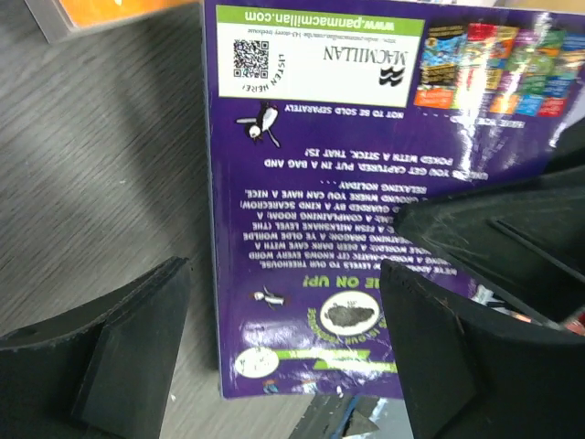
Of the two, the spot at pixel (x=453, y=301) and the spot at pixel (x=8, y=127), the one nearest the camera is the spot at pixel (x=453, y=301).
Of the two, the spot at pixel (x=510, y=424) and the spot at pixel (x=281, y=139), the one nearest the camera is the spot at pixel (x=510, y=424).
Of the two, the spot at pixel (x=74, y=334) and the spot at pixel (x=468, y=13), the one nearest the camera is the spot at pixel (x=74, y=334).
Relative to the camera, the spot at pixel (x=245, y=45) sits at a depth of 0.12 metres.
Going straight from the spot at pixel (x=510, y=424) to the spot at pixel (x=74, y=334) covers 0.08 metres.
